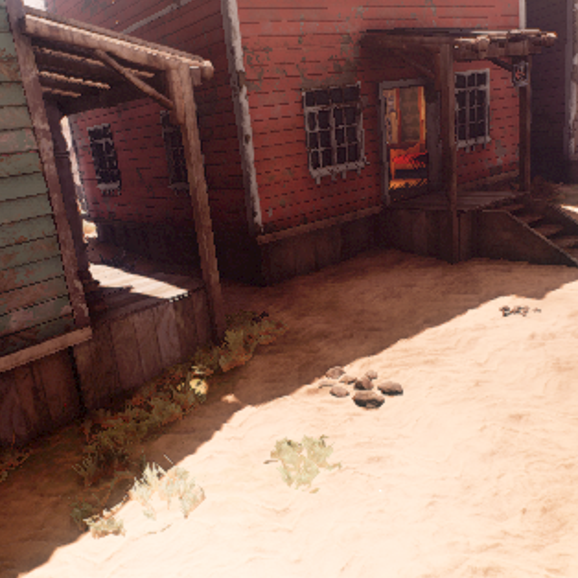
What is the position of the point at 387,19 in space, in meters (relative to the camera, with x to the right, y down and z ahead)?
(1.78, -5.05, 11.41)

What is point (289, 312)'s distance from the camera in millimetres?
9014

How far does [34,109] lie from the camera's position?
557 cm

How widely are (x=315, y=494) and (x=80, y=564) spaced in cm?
187

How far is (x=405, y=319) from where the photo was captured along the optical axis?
8.23 meters

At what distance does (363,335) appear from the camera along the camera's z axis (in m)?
7.79

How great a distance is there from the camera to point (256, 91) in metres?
9.75

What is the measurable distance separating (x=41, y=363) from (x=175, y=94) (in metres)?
3.36

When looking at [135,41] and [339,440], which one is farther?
[135,41]

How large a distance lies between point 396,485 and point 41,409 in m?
3.75

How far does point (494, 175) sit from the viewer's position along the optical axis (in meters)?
14.1

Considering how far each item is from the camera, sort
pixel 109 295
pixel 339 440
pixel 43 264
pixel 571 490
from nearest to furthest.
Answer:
1. pixel 571 490
2. pixel 339 440
3. pixel 43 264
4. pixel 109 295

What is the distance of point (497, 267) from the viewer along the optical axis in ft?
33.3

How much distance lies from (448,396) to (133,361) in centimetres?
349

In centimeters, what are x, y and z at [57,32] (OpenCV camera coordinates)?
(-225, -248, 554)

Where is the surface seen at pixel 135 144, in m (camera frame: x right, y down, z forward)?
(-3.46, -3.20, 12.85)

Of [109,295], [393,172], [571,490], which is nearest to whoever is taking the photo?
[571,490]

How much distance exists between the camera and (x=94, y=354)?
6.35 metres

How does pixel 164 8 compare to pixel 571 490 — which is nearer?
pixel 571 490

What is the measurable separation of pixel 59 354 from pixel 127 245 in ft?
29.7

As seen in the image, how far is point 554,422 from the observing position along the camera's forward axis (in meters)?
5.38

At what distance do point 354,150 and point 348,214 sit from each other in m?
1.79

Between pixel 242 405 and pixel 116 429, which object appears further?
pixel 242 405
